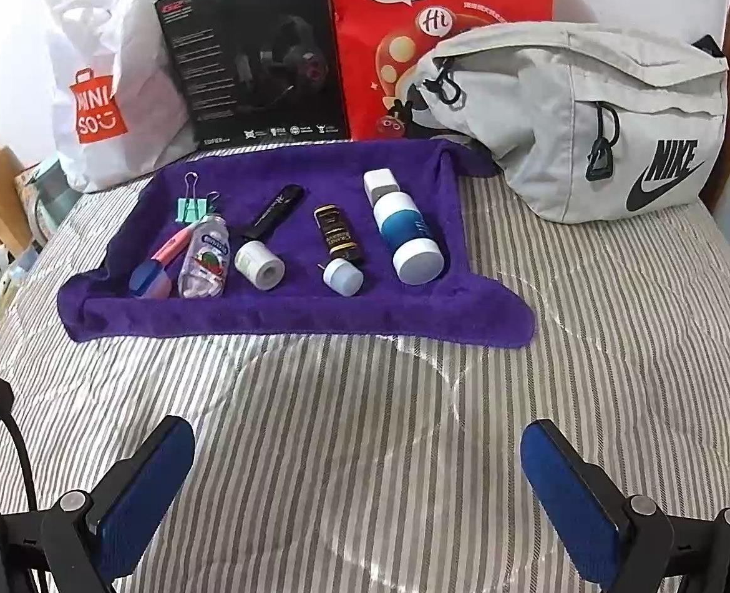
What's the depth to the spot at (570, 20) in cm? 35.1
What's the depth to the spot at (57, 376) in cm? 27.7
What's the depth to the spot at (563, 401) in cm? 22.6
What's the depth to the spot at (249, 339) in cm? 28.2
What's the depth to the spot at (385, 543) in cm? 18.5
